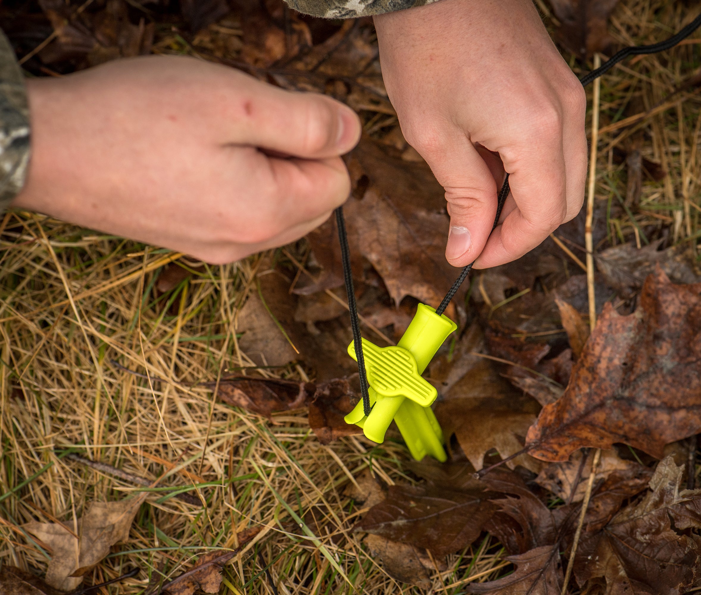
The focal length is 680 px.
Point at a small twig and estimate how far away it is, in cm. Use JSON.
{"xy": [590, 195], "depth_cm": 39.8}
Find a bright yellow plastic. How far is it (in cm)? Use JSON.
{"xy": [405, 386], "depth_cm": 27.8}
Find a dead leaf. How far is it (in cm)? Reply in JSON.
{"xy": [390, 228], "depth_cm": 37.7}
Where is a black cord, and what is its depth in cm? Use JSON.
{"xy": [353, 308], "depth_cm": 27.9}
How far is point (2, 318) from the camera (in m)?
0.386
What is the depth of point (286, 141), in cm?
23.1
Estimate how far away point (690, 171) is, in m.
0.414
